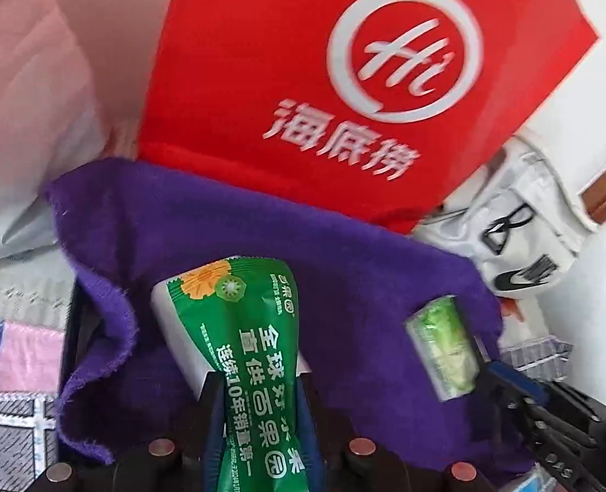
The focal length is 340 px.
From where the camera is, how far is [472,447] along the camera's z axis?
0.222 metres

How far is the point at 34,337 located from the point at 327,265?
0.638 ft

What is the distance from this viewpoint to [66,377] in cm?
10.3

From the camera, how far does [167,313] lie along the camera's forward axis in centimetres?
13.7

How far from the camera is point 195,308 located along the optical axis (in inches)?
4.96

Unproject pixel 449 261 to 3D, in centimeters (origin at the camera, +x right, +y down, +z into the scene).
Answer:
(13.7, 1.1, 29.7)

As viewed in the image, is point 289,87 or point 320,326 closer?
point 289,87

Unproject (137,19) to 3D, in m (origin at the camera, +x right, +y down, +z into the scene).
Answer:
(-0.107, -0.167, 0.179)

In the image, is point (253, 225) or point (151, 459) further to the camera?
point (253, 225)

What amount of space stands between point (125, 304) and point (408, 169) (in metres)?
0.188

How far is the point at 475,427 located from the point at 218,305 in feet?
0.817

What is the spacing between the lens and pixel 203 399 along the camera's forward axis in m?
0.094

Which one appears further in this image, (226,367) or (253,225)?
(253,225)

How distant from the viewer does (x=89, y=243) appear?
13.1 cm

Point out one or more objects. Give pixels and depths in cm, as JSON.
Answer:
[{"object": "purple towel", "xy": [319, 272], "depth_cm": 23.9}, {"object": "lilac block", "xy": [176, 333], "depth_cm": 13.3}, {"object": "green snack packet", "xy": [242, 311], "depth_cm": 12.7}]

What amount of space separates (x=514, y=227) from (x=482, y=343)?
12.0 centimetres

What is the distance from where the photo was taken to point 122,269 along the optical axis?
151mm

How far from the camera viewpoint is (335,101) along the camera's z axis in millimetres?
169
